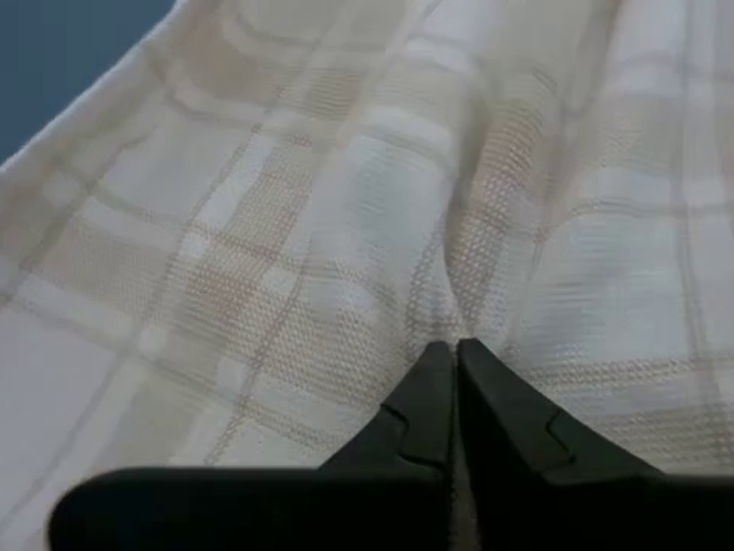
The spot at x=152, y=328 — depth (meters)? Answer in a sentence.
In camera coordinates, the spot at x=152, y=328 has a depth of 0.133 m.
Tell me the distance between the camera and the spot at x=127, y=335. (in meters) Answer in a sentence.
In camera coordinates, the spot at x=127, y=335 has a depth of 0.134 m.
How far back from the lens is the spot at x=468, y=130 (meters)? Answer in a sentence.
The spot at x=468, y=130 sits 0.130 m from the camera.
